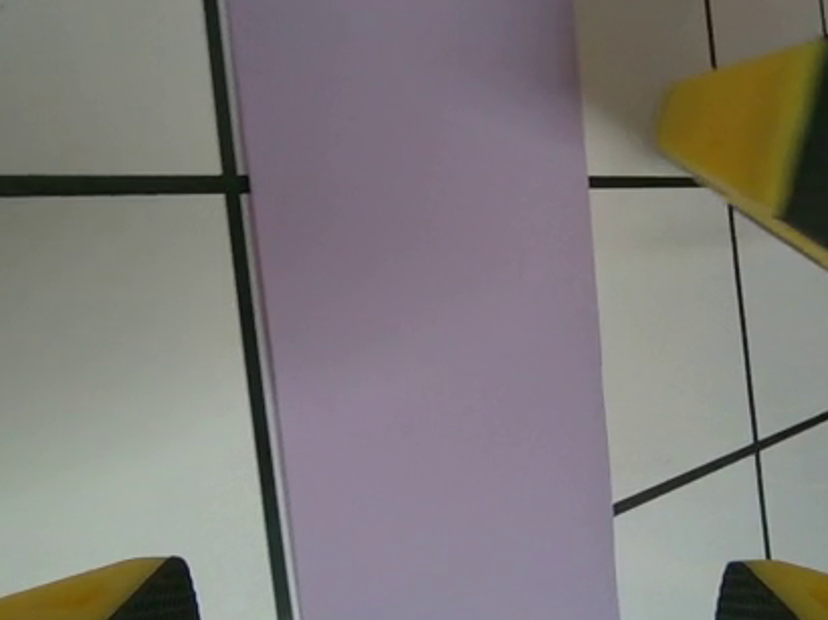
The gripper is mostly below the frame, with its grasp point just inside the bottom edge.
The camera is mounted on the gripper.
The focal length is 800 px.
Operator: I want to know the distance between the gripper fingertips and the purple sheet at (410, 77).
Robot: Distance is 142 millimetres.
